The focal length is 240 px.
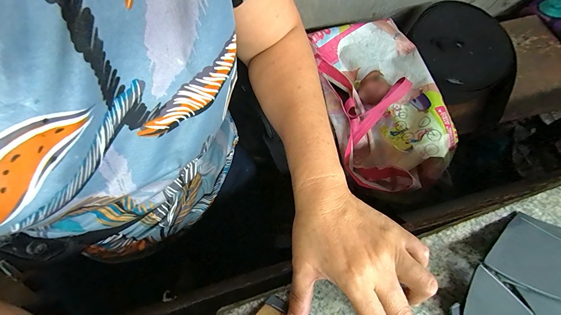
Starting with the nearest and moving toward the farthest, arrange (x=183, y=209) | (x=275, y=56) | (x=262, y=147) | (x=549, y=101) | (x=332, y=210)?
(x=332, y=210)
(x=275, y=56)
(x=183, y=209)
(x=262, y=147)
(x=549, y=101)

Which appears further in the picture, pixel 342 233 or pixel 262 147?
pixel 262 147

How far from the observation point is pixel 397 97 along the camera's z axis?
0.449 metres

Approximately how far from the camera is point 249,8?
0.229 meters

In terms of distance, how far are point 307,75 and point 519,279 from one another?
0.278 m

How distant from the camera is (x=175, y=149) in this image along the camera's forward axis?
25.3cm

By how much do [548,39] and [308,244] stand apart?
2.772ft

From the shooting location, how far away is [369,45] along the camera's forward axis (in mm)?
514

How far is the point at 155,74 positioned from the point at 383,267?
243 millimetres

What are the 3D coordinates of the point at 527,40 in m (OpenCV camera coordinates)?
(0.619, -0.292, 0.613)

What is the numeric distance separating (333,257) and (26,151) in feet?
0.775

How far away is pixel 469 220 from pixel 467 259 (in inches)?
1.48

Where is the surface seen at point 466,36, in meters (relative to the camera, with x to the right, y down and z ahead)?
(0.394, -0.256, 0.520)

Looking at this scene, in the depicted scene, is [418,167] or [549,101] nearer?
[418,167]

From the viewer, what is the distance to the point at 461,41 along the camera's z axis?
527 millimetres

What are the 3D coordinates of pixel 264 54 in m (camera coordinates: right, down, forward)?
(-0.018, -0.120, 0.285)

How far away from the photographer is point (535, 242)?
0.779 feet

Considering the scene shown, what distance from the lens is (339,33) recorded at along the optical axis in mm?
506

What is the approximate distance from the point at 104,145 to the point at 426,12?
28.47 inches

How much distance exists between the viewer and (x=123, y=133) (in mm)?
217

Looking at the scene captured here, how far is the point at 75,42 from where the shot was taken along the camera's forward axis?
0.141m

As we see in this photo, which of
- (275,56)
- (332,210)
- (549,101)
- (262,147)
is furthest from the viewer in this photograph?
(549,101)

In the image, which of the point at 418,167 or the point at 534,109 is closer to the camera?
the point at 418,167
